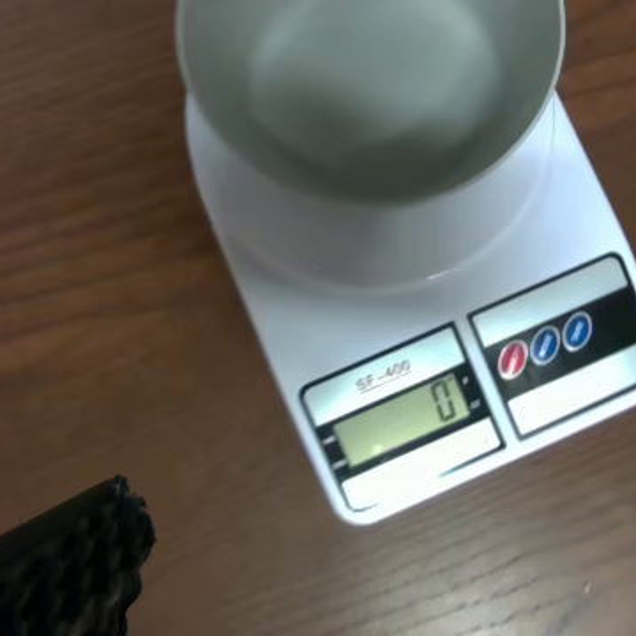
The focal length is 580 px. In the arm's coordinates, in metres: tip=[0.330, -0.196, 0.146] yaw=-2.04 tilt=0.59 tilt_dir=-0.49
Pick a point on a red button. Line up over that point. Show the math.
Red button: at (513, 354)
Where the gripper would land: (393, 447)
Gap right in the image ≈ 0.048 m
Gap up in the image ≈ 0.038 m
Image right, in the arm's axes = (cos(yaw), sin(yaw)) = (cos(-2.04), sin(-2.04)) = (-0.452, -0.892)
Image up, in the arm's axes = (-sin(yaw), cos(yaw)) = (0.892, -0.452)
Move = gap right * image right + gap up * image up = 0.048 * (-0.452, -0.892) + 0.038 * (0.892, -0.452) = (0.012, -0.060) m
Target = tip + move = (0.330, -0.196) + (0.012, -0.060) = (0.342, -0.256) m
Distance to move = sqrt(0.012^2 + (-0.060)^2) = 0.061 m
Already lined up (within 0.02 m)? 0.061 >= 0.02, so no
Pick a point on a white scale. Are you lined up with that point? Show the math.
White scale: at (454, 315)
Where the gripper would land: (393, 447)
Gap right in the image ≈ 0.024 m
Gap up in the image ≈ 0.052 m
Image right, in the arm's axes = (cos(yaw), sin(yaw)) = (cos(-2.04), sin(-2.04)) = (-0.452, -0.892)
Image up, in the arm's axes = (-sin(yaw), cos(yaw)) = (0.892, -0.452)
Move = gap right * image right + gap up * image up = 0.024 * (-0.452, -0.892) + 0.052 * (0.892, -0.452) = (0.036, -0.045) m
Target = tip + move = (0.330, -0.196) + (0.036, -0.045) = (0.366, -0.241) m
Distance to move = sqrt(0.036^2 + (-0.045)^2) = 0.058 m
Lined up (within 0.02 m)? 0.058 >= 0.02, so no
